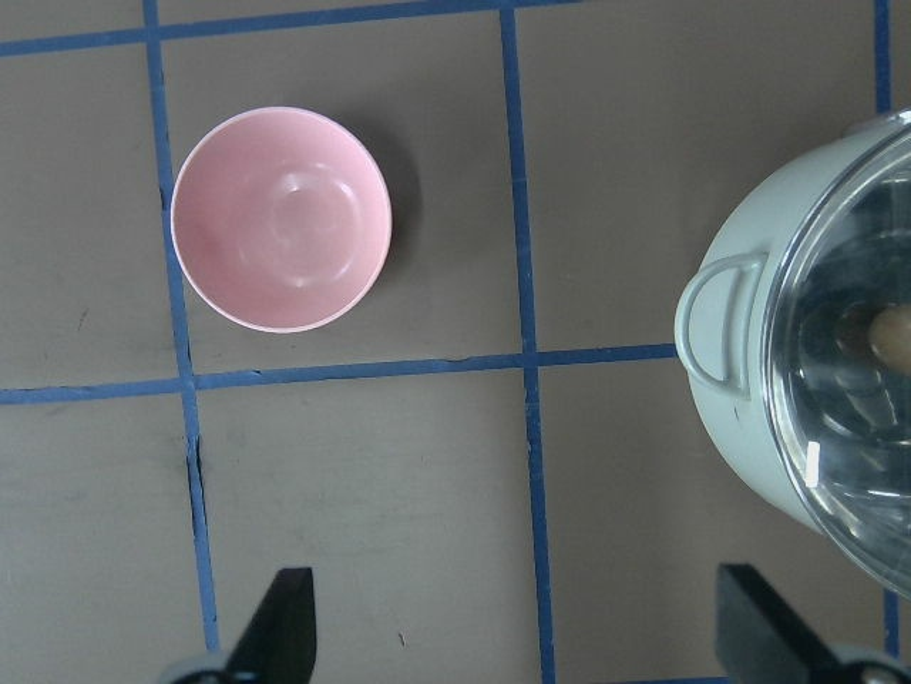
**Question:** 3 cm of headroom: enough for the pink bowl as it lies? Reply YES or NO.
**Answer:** NO

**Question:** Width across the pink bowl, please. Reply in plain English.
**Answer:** Best guess: 13.3 cm.

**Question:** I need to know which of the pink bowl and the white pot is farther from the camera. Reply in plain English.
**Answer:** I'd go with the pink bowl.

